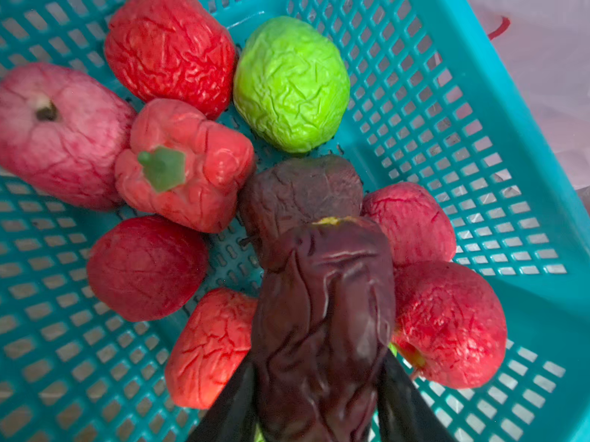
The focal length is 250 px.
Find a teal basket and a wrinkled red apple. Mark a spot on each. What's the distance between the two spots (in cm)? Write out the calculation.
Teal basket: at (438, 126), depth ≈ 18.0 cm
Wrinkled red apple: at (51, 123), depth ≈ 11.7 cm
Gap across the image ≈ 21.2 cm
Depth gap = 18.0 - 11.7 = 6.3 cm
Straight-line distance = sqrt(gap across the image^2 + depth gap^2) = sqrt(21.2^2 + 6.3^2) = 22.1 cm
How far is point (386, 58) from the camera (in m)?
0.181
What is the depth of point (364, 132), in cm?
21.9
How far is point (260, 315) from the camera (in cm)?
8.5
